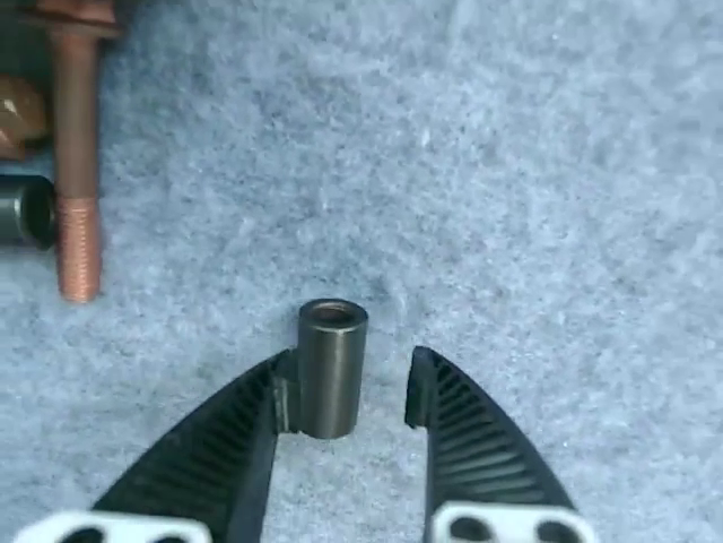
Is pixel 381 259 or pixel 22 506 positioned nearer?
pixel 381 259

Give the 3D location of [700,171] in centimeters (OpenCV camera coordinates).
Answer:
(8.5, -2.6, 13.1)

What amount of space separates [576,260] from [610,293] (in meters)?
0.015

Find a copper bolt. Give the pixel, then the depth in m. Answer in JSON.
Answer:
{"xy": [77, 158], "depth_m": 0.122}

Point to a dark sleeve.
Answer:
[330, 367]

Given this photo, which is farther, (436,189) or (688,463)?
(688,463)

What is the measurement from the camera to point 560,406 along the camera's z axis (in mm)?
157

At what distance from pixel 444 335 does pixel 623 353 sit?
0.053 meters

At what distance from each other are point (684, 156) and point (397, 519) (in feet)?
0.454

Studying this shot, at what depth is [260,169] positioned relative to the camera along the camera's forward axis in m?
0.132

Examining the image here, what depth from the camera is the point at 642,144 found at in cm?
12.9

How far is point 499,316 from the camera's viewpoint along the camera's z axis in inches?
5.76

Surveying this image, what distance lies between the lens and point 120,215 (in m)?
0.135

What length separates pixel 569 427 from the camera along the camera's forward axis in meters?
0.159

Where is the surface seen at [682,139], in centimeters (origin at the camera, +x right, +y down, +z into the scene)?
(7.9, -3.3, 12.9)

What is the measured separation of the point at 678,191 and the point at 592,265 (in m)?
0.028

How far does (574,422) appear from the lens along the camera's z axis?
0.159 m

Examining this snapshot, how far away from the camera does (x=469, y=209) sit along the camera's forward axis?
135 millimetres
